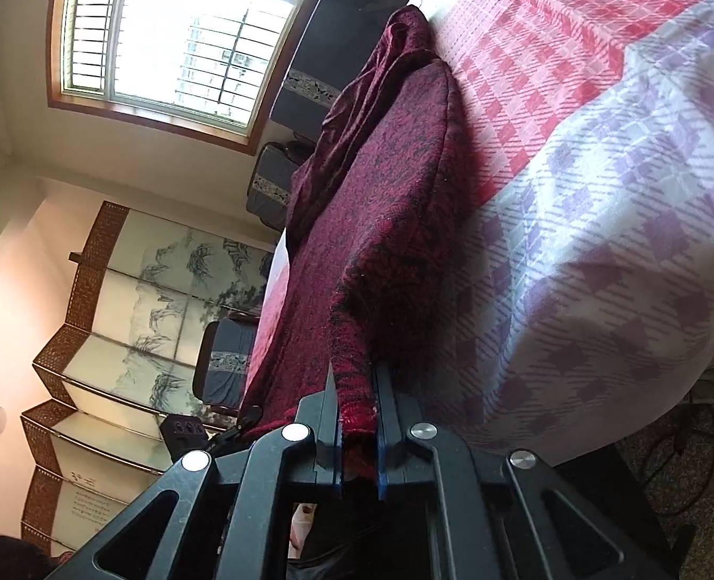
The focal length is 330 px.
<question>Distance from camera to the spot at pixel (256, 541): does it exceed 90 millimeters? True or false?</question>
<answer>false</answer>
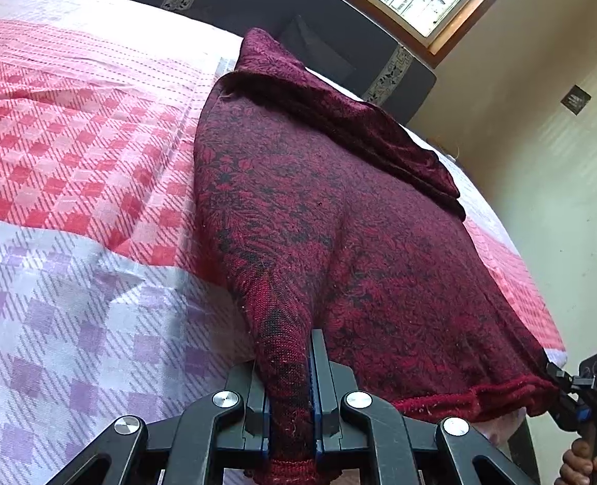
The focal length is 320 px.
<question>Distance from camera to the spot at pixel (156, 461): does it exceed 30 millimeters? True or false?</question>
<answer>true</answer>
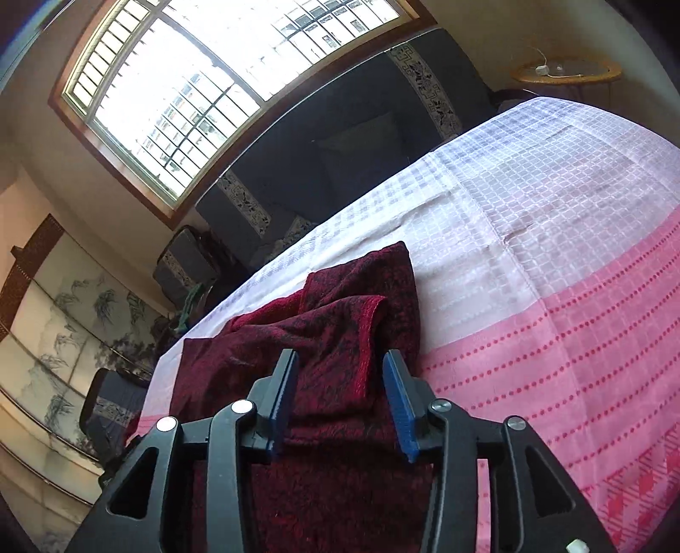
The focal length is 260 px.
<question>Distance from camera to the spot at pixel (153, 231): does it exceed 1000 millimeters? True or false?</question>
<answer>true</answer>
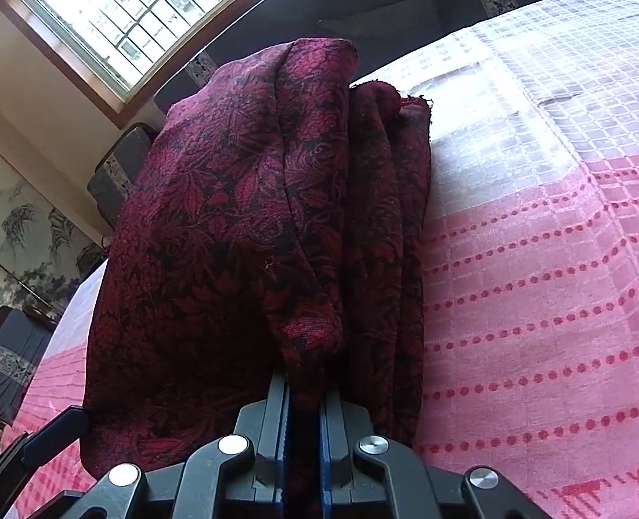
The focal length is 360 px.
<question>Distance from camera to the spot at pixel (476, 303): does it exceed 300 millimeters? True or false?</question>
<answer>false</answer>
